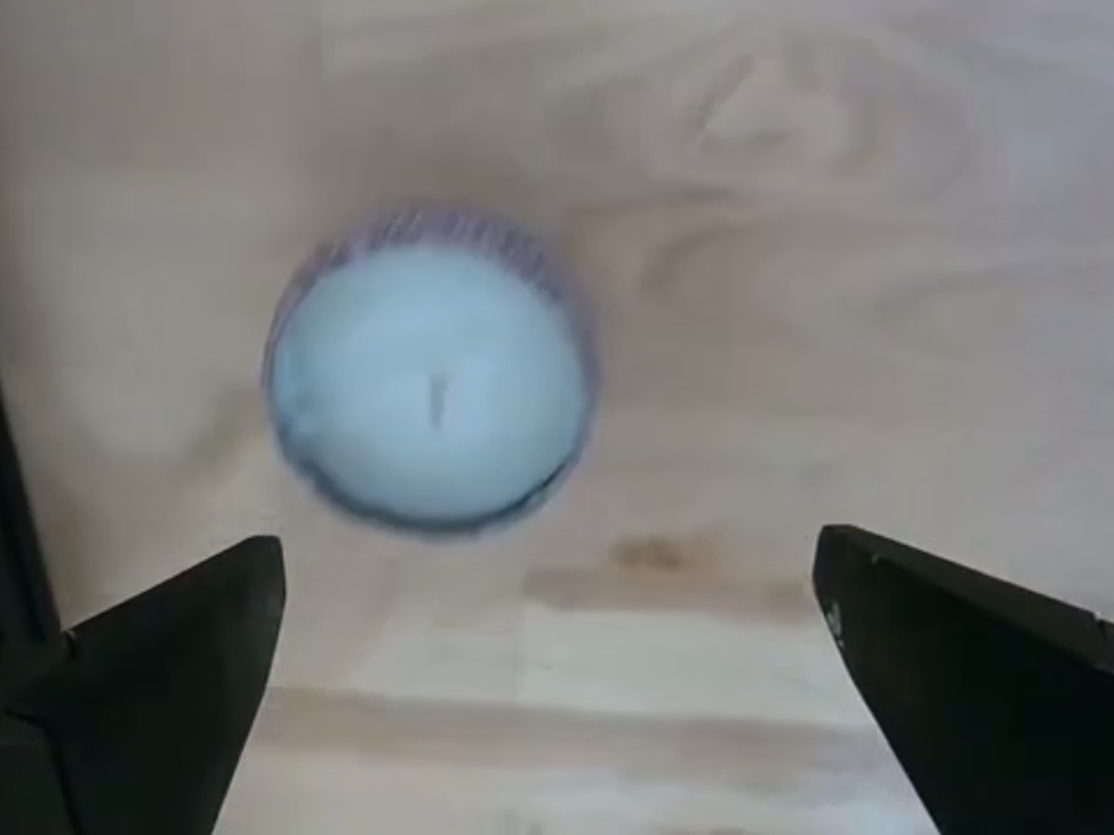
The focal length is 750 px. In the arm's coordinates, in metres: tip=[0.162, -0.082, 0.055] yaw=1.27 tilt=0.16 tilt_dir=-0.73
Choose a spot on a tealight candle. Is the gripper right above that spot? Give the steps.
Tealight candle: at (430, 397)
Going straight down, the gripper lands at: (542, 444)
Error right in the picture ≈ -0.020 m
Error up in the picture ≈ 0.010 m
Picture right, in the arm's axes = (cos(yaw), sin(yaw)) = (cos(1.27), sin(1.27)) = (0.296, 0.955)
Picture up, in the arm's axes = (-sin(yaw), cos(yaw)) = (-0.955, 0.296)
Move = error right × picture right + error up × picture up = -0.020 × (0.296, 0.955) + 0.010 × (-0.955, 0.296) = (-0.015, -0.016) m
Goal = tip + move = (0.162, -0.082) + (-0.015, -0.016) = (0.147, -0.098) m
Length of the move = √((-0.015)² + (-0.016)²) = 0.022 m
Lined up (within 0.02 m)? 0.022 ≥ 0.02, so no
